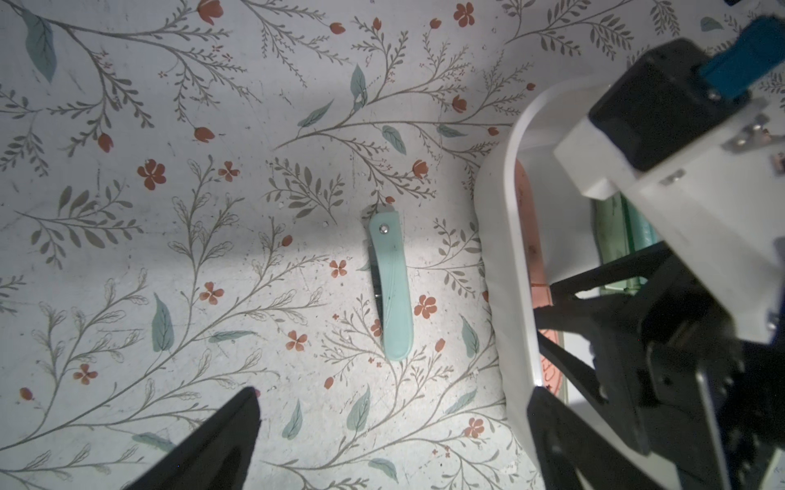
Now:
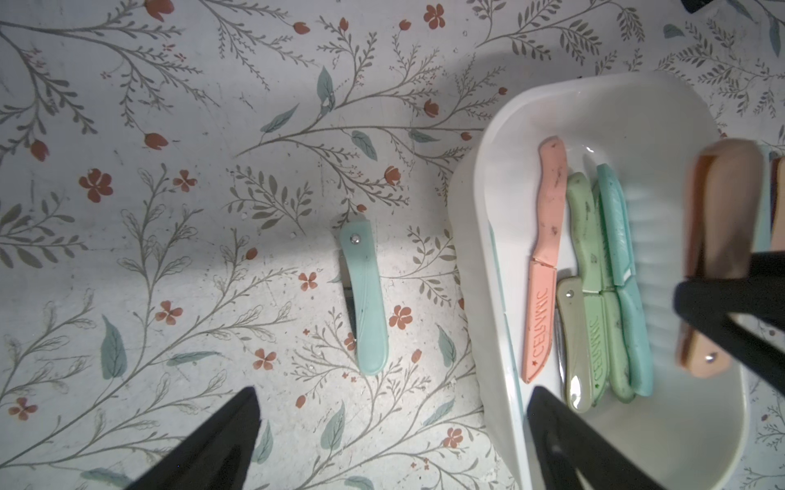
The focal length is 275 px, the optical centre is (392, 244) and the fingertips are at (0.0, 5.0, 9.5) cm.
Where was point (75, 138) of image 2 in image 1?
[136, 131]
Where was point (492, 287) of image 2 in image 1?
[520, 279]
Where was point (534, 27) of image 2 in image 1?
[564, 23]
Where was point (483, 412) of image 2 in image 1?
[505, 404]
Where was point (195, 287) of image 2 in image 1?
[235, 270]
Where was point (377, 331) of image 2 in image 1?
[403, 319]
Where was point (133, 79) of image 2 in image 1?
[186, 78]
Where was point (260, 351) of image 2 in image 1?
[293, 333]
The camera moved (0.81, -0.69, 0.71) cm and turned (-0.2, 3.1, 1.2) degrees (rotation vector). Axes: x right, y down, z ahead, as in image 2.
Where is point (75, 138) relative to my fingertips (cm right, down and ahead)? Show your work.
In image 1: (136, 131)
Lens distortion: small
Corrected for the turn = (136, 131) rotated by (0.2, -3.1, -1.2) degrees = (104, 129)
Disparity in x = 104 - 75 = 29 px
Pixels from centre = 104 - 392 = -288 px
Depth = (focal length * move right - pixels from centre * move ahead) / disparity = (275 * 0.81 - (-288) * 0.71) / 29 = (222.75 - (-204.48)) / 29 = 427.23 / 29 = 14.7 cm
Right of the camera ~ -17.0 cm
Down from the camera ~ -5.4 cm
Offset = (right, down, depth) - fingertips = (-17.0, -5.4, 14.7) - (0.0, 5.0, 9.5) = (-17.0, -10.4, 5.2) cm
Between the fingers? no
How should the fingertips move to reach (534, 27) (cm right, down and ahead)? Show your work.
In image 1: (564, 23)
Lens distortion: small
Corrected for the turn = (564, 23) rotated by (0.2, -3.1, -1.2) degrees = (540, 25)
Disparity in x = 540 - 534 = 6 px, too small to triangulate
Estimated depth ~ 20.8 cm
Right of the camera ~ 10.8 cm
Down from the camera ~ -15.4 cm
Offset = (right, down, depth) - fingertips = (10.8, -15.4, 20.8) - (0.0, 5.0, 9.5) = (10.8, -20.4, 11.3) cm
Between the fingers? no
